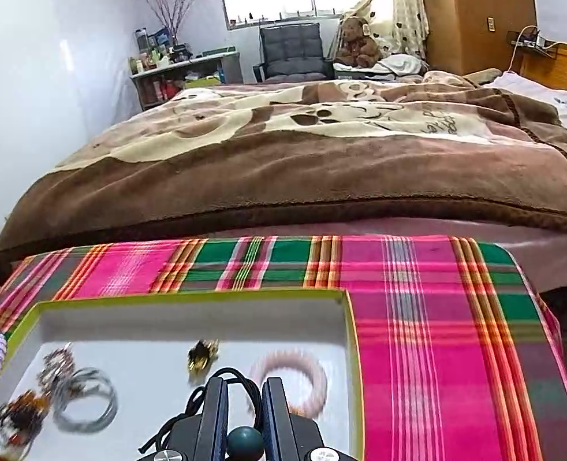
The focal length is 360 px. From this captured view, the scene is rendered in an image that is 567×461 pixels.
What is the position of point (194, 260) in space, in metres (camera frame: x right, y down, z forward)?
(-0.090, 0.029, 0.350)

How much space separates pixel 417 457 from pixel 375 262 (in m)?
0.184

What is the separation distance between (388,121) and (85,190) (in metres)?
0.797

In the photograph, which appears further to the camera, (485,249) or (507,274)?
(485,249)

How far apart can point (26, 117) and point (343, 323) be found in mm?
1894

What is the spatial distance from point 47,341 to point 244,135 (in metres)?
0.659

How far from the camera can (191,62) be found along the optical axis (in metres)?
2.373

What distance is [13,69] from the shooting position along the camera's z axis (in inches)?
50.33

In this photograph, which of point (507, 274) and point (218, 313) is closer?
point (218, 313)

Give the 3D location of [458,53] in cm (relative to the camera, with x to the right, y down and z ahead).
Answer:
(105.8, -110.4, 176.0)

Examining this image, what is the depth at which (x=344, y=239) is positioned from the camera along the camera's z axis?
13.95 inches

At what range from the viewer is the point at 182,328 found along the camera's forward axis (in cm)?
26.1

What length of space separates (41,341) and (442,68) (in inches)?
101.93

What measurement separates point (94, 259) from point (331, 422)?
1.078ft

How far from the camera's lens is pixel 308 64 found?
2.414 metres

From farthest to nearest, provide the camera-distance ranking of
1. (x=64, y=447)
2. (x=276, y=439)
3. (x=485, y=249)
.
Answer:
(x=485, y=249), (x=64, y=447), (x=276, y=439)

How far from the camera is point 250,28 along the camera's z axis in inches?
100.11

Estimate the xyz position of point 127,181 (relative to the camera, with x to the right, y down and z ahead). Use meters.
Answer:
(-0.330, -0.116, 0.714)

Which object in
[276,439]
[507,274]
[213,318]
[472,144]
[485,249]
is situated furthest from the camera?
[472,144]

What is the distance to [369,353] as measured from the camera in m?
0.232

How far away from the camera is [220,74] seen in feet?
7.978

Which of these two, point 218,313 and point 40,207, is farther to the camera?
point 40,207

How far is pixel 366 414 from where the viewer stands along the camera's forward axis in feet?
0.624
